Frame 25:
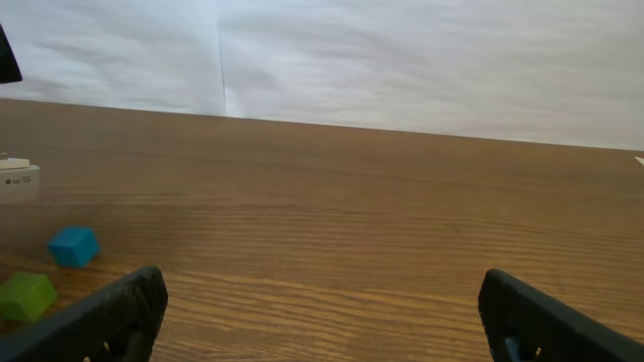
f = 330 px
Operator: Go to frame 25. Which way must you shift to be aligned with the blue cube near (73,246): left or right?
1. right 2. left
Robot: 2.
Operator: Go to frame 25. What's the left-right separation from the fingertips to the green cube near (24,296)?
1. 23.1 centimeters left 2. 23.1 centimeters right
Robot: 1.
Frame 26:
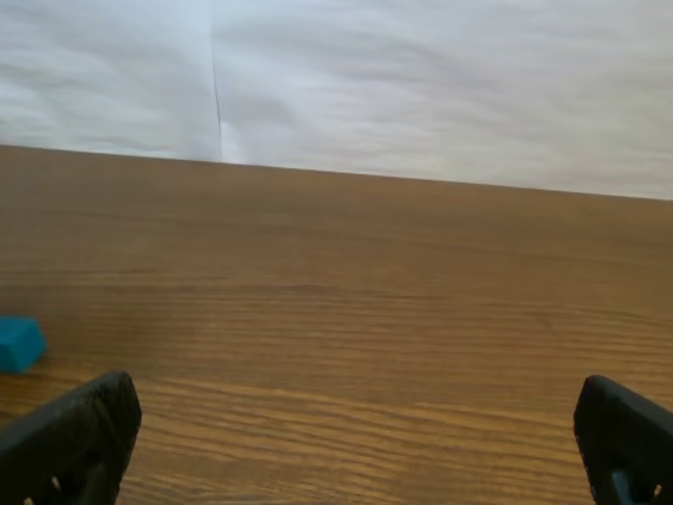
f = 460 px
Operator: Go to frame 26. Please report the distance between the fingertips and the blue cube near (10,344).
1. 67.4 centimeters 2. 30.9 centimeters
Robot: 2.
